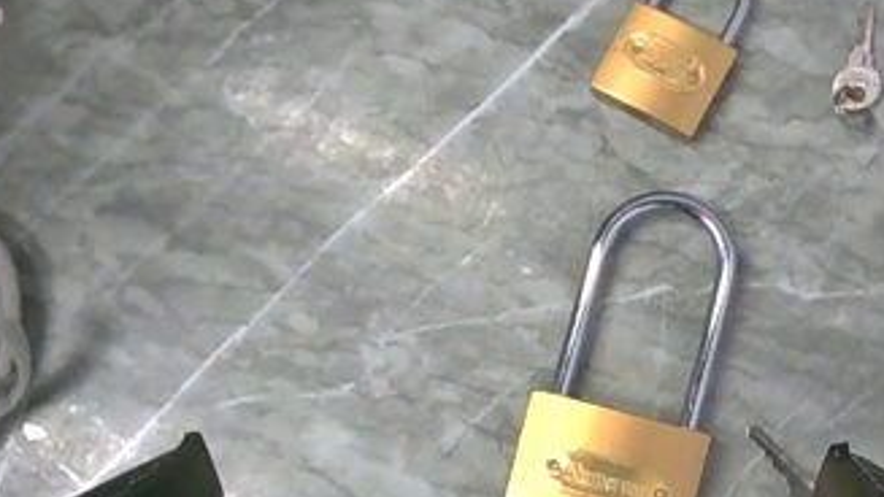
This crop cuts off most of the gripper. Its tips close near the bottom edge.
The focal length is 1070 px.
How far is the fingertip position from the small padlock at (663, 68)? 21.0 centimetres
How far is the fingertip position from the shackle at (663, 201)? 19.4 centimetres
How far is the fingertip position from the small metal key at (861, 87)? 23.1 centimetres
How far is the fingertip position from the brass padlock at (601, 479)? 17.3 centimetres
